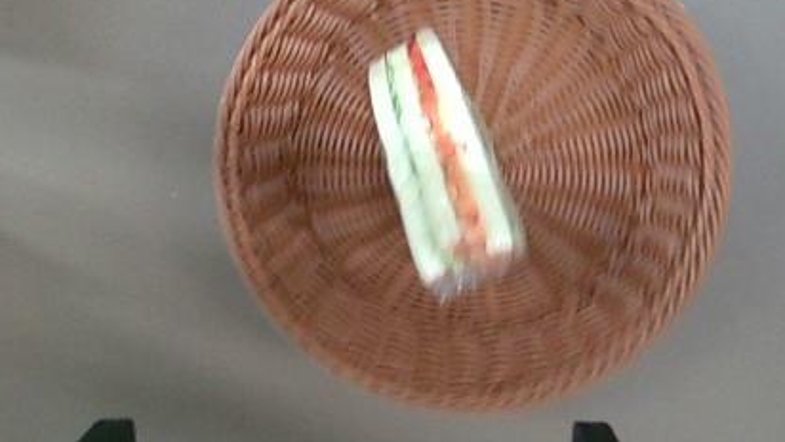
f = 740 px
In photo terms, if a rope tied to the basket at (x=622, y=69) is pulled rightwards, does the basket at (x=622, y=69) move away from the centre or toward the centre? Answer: away from the centre
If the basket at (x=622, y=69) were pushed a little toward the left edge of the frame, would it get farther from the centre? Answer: no
